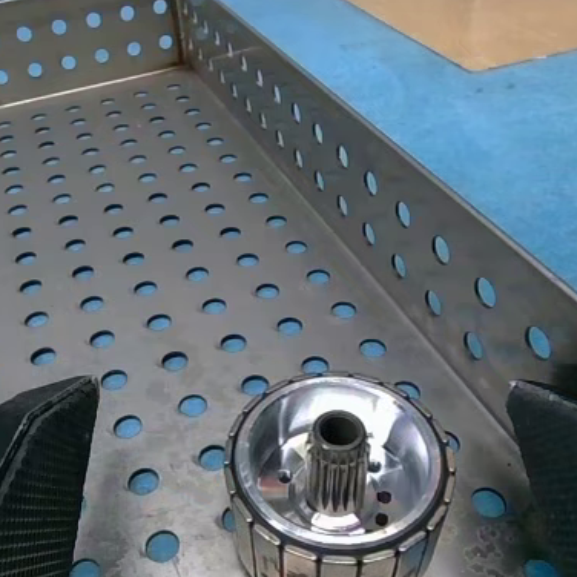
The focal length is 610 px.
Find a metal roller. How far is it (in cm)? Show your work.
Location: (338, 468)
Opposite edges: (224, 468), (441, 522)
Span in pixels = sqrt((441 - 224)^2 + (522 - 468)^2) = 224 px
Physical span ≈ 3.2 cm
Distance = focal length * physical span / span in pixels = 610 * 3.2 / 224 = 8.7 cm
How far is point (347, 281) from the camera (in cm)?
15.3
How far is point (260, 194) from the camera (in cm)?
18.4
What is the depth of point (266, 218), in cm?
17.4
